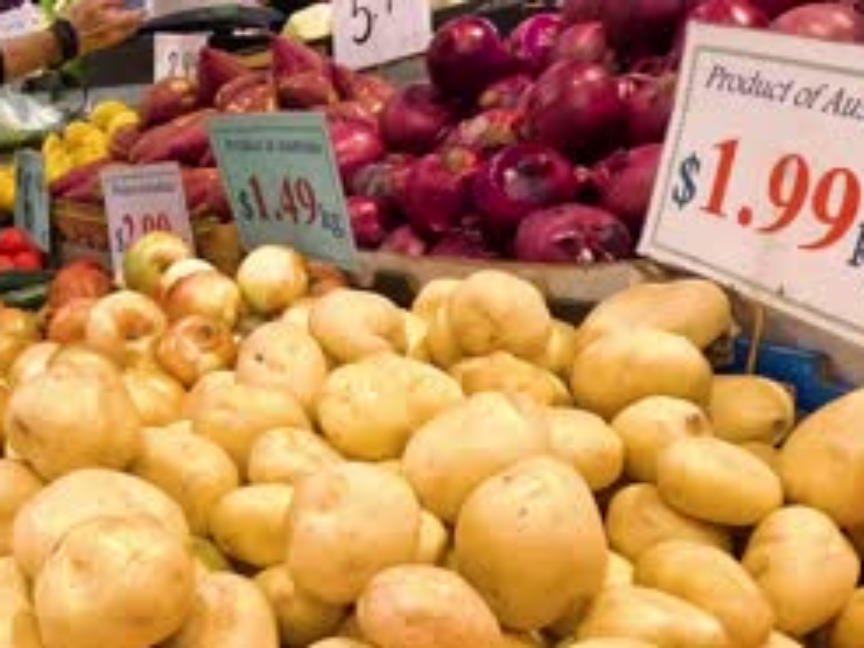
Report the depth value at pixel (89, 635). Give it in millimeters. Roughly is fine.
around 773 millimetres
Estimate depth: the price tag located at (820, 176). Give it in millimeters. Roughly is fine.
around 925 millimetres
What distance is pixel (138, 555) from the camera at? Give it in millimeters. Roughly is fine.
around 770 millimetres
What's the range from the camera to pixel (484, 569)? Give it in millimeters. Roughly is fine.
around 814 millimetres
